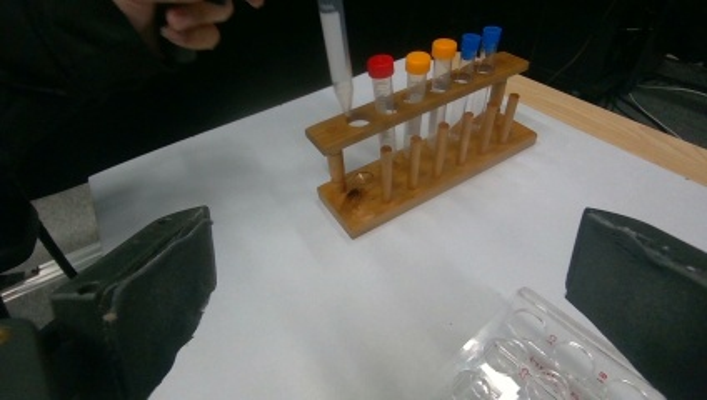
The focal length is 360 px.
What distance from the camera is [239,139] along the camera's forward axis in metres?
0.459

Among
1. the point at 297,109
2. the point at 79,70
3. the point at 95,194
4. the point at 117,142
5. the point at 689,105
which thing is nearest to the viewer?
the point at 79,70

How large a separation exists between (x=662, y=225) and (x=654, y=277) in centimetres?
32.4

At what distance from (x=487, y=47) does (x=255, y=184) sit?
0.271 metres

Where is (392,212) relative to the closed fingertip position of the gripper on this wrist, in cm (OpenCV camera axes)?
(2.8, 0.5, 22.2)

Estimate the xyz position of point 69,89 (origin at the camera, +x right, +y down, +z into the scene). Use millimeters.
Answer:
(-207, -80, 262)

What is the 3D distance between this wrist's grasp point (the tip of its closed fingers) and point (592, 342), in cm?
13.9

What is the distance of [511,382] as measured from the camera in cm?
16.9

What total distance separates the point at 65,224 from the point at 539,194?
5.234 feet

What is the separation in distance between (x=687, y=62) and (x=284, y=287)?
2318 millimetres

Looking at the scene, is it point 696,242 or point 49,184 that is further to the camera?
point 49,184

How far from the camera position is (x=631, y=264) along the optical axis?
7.0 centimetres

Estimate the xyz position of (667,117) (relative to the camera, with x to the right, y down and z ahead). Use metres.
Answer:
(1.283, -0.335, 1.466)

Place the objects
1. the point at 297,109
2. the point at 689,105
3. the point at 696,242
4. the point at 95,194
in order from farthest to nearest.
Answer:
the point at 689,105 > the point at 297,109 > the point at 95,194 > the point at 696,242

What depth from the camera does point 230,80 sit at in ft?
3.453

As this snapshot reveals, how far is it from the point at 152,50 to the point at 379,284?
0.244m

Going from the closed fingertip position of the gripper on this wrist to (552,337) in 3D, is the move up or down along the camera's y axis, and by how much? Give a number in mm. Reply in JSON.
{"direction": "down", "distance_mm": 62}

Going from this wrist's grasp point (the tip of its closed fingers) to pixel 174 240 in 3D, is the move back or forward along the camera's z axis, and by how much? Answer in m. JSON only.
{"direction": "back", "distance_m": 0.042}

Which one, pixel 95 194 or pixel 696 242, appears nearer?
pixel 696 242

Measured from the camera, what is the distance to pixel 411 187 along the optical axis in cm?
34.4

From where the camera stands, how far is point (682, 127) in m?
1.411

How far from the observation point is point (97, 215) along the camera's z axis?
14.86 inches

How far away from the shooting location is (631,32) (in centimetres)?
137.7

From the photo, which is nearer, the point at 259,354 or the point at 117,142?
the point at 259,354

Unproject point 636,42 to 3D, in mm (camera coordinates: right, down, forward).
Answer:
(1103, -613, 1402)

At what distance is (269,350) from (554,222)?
0.865ft

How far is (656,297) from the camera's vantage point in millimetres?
66
